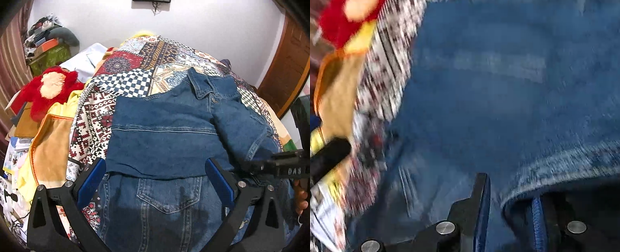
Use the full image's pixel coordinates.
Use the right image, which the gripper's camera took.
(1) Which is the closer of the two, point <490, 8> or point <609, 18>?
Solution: point <609, 18>
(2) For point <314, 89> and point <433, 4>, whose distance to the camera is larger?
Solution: point <314, 89>
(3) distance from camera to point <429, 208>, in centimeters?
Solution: 22.7
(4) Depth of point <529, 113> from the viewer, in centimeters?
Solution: 18.4
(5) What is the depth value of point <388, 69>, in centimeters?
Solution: 39.1
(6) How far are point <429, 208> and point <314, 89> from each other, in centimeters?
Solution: 168.4
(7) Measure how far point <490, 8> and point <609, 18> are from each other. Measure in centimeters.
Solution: 13.2
